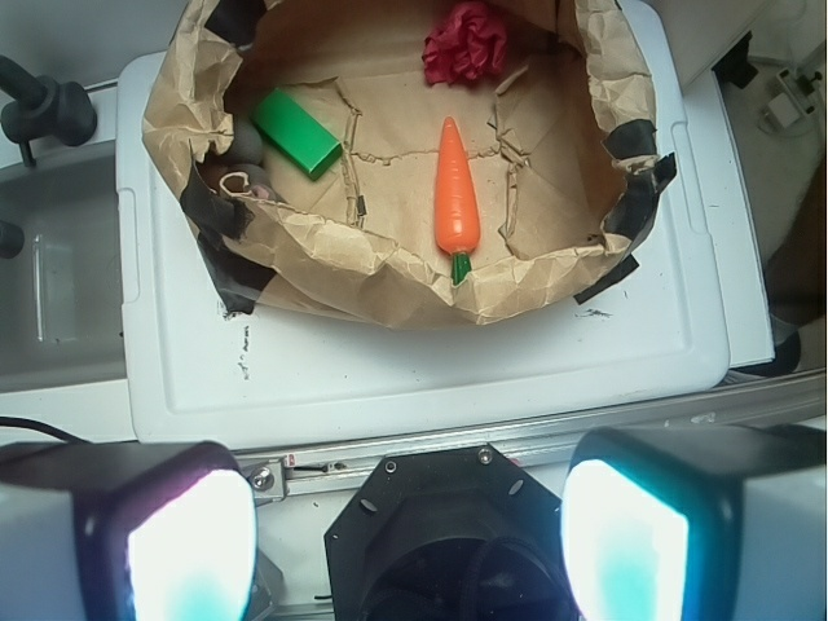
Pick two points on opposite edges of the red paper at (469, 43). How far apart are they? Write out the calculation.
True size ≈ 5.7 cm
Edges: (424, 43), (507, 43)
Size in pixels = 507 − 424 = 83 px
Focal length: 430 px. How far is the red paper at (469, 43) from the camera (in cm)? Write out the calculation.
Distance = focal length × true size ÷ size in pixels = 430 × 5.7 ÷ 83 = 29.5 cm
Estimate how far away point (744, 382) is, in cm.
29.4
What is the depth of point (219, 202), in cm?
19.8
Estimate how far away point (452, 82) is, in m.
0.300
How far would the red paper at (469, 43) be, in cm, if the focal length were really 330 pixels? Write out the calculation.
Distance = focal length × true size ÷ size in pixels = 330 × 5.7 ÷ 83 = 22.7 cm
